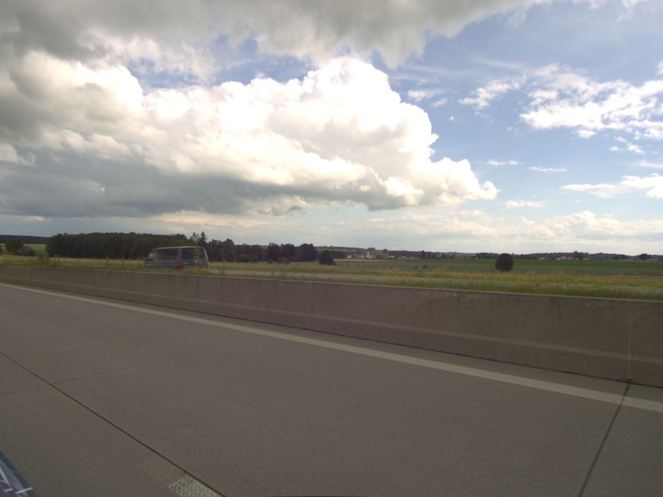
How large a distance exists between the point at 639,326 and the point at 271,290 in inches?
243

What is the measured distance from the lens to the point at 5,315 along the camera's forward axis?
9.88 metres

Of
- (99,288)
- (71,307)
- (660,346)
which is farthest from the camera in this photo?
(99,288)

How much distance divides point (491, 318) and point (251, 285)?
5.26 metres

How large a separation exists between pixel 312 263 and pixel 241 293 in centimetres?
2985

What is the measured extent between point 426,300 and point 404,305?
15.3 inches

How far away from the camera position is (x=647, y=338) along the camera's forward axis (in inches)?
185

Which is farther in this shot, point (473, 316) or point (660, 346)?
point (473, 316)

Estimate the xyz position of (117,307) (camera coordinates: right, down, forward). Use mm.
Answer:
(-5966, 1598, 11329)

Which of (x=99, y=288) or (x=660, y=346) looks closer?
(x=660, y=346)

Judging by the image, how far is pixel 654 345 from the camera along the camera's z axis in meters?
4.68

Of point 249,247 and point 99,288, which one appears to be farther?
point 249,247

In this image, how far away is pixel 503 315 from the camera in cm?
570

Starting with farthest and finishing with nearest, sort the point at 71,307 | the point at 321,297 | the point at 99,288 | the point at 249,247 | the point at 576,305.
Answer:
the point at 249,247
the point at 99,288
the point at 71,307
the point at 321,297
the point at 576,305

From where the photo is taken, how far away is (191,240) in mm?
12035

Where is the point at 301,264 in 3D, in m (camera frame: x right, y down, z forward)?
(-2.95, 1.46, 40.16)

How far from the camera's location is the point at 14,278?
21706 millimetres

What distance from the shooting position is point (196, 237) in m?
12.2

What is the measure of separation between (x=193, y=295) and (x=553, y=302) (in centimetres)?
829

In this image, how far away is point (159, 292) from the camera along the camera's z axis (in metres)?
11.8

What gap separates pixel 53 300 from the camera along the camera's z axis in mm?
12970

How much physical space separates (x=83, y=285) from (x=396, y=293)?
1365 cm

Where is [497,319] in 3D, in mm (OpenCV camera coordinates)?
(2284, 948, 5755)
